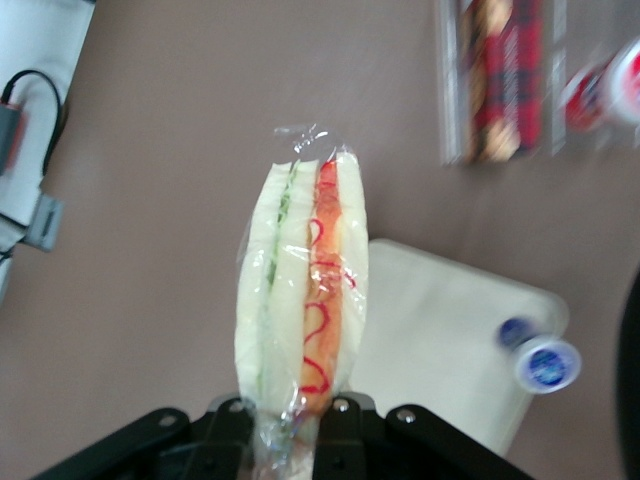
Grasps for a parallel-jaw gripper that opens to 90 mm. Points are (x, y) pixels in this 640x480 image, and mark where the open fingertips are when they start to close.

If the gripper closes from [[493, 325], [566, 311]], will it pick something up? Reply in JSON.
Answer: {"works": false, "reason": "slips"}

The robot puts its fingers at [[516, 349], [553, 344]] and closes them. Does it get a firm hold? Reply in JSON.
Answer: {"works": false, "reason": "too_narrow"}

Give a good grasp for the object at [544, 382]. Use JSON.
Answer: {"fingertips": [[505, 375], [563, 332]]}

